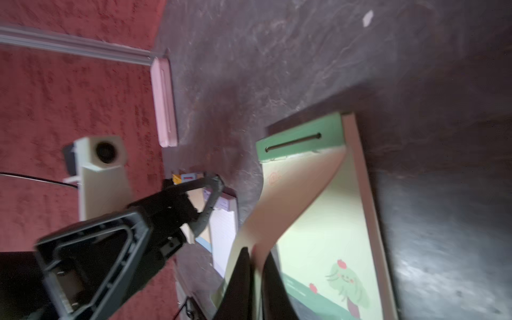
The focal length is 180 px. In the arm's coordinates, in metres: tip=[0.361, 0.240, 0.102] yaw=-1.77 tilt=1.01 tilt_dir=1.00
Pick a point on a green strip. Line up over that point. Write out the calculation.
Green strip: at (326, 126)
Spot straight below the gripper: (330, 222)
Error right in the image ≈ -0.001 m
Error up in the image ≈ 0.065 m
Image right, in the arm's axes = (cos(yaw), sin(yaw)) = (cos(-1.77), sin(-1.77)) = (-0.198, -0.980)
Image up, in the arm's axes = (-sin(yaw), cos(yaw)) = (0.980, -0.198)
Move = error right × image right + error up × image up = -0.001 × (-0.198, -0.980) + 0.065 × (0.980, -0.198) = (0.064, -0.012) m
Goal = tip + move = (0.361, 0.240) + (0.064, -0.012) = (0.425, 0.228) m
Length of the move = √(0.064² + (-0.012)²) = 0.065 m
Lined up before the move (within 0.02 m)? 0.065 ≥ 0.02, so no
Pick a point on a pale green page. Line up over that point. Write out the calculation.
Pale green page: at (324, 250)
Spot straight below the gripper: (330, 222)
Error right in the image ≈ -0.004 m
Error up in the image ≈ -0.025 m
Image right, in the arm's axes = (cos(yaw), sin(yaw)) = (cos(-1.77), sin(-1.77)) = (-0.198, -0.980)
Image up, in the arm's axes = (-sin(yaw), cos(yaw)) = (0.980, -0.198)
Move = error right × image right + error up × image up = -0.004 × (-0.198, -0.980) + (-0.025) × (0.980, -0.198) = (-0.024, 0.009) m
Goal = tip + move = (0.361, 0.240) + (-0.024, 0.009) = (0.337, 0.249) m
Length of the move = √((-0.024)² + 0.009²) = 0.026 m
Lined up before the move (within 0.02 m)? 0.026 ≥ 0.02, so no
